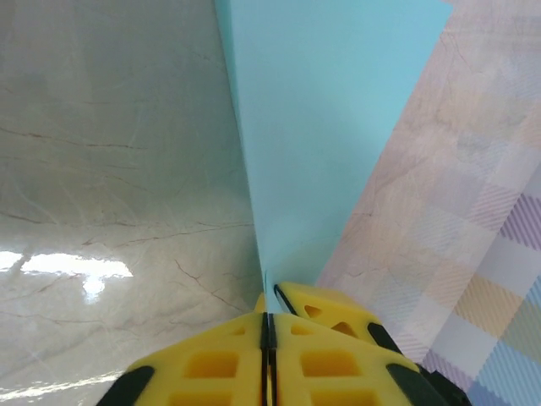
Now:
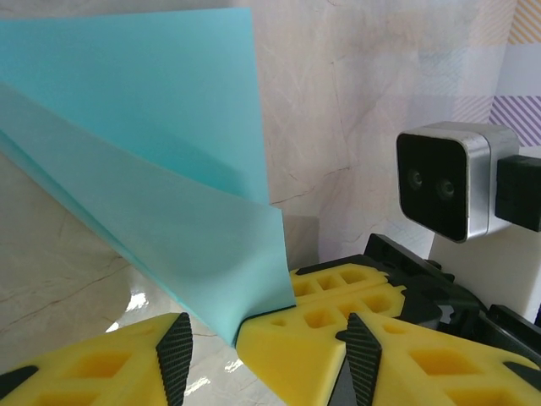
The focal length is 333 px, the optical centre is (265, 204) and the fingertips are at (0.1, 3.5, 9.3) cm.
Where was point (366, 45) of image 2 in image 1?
[416, 124]
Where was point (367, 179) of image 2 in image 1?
[382, 229]
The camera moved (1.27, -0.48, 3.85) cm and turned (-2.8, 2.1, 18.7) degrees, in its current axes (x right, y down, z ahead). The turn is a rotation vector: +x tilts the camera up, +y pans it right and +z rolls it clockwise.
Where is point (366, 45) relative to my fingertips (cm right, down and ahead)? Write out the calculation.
In image 1: (416, 124)
Lens distortion: small
Corrected for the turn = (416, 124) rotated by (2.8, -2.1, -18.7) degrees = (368, 66)
Parallax in y = 66 - 45 = 21 px
Pixels from centre = 66 - 204 = -138 px
Depth = (focal length × move down - pixels from centre × move ahead) / parallax = (333 × (-0.48) - (-138) × 3.85) / 21 = (-159.84 - (-531.3)) / 21 = 371.46 / 21 = 17.7 cm
Right of the camera = (x - centre x) × depth / focal length = (366 - 265) × 17.7 / 333 = 5.4 cm
Down from the camera = (y - centre y) × depth / focal length = (45 - 204) × 17.7 / 333 = -8.5 cm
Offset = (right, down, depth) - fingertips = (5.4, -8.5, 17.7) - (0.1, 3.5, 9.3) = (5.3, -12.0, 8.4) cm
Between the fingers? no
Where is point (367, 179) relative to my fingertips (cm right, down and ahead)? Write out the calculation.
In image 1: (382, 229)
Lens distortion: small
Corrected for the turn = (382, 229) rotated by (2.8, -2.1, -18.7) degrees = (368, 176)
Parallax in y = 176 - 179 = -3 px, too small to triangulate
Estimated depth ≈ 20.9 cm
Right of the camera = (x - centre x) × depth / focal length = (367 - 265) × 20.9 / 333 = 6.4 cm
Down from the camera = (y - centre y) × depth / focal length = (179 - 204) × 20.9 / 333 = -1.6 cm
Offset = (right, down, depth) - fingertips = (6.4, -1.6, 20.9) - (0.1, 3.5, 9.3) = (6.3, -5.1, 11.6) cm
Between the fingers? no
